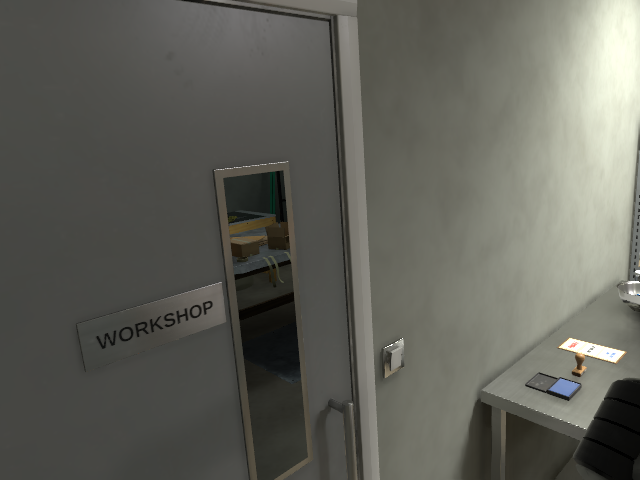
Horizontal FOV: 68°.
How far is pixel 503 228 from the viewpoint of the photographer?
161.7 centimetres

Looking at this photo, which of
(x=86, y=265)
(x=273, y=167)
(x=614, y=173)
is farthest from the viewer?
(x=614, y=173)

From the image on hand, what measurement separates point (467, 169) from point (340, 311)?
70.7 cm

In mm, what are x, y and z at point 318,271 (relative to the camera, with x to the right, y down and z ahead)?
(-3, 61, 907)

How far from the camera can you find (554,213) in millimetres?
1896

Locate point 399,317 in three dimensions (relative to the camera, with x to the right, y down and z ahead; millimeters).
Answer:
(215, 210, 1274)

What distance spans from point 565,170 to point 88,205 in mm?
1861

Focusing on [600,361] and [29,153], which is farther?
[600,361]

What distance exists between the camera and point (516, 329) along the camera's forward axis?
5.841ft

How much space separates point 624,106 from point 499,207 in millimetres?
1291

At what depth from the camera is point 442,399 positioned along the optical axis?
147.4cm

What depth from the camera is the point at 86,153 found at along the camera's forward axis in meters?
0.606

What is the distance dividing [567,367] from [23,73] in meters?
1.837

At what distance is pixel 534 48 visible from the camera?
5.311 feet

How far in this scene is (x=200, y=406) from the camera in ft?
2.507

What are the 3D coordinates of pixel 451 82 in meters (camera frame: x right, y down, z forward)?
(0.366, -0.439, 1.311)

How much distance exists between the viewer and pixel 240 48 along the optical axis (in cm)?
73.9

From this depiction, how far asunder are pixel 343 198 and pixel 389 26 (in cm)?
47.9

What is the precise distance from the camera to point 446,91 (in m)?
1.300

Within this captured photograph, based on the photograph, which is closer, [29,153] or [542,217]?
[29,153]

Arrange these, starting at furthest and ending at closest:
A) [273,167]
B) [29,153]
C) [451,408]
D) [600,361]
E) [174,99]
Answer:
1. [600,361]
2. [451,408]
3. [273,167]
4. [174,99]
5. [29,153]

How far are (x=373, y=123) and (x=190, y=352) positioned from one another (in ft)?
2.216
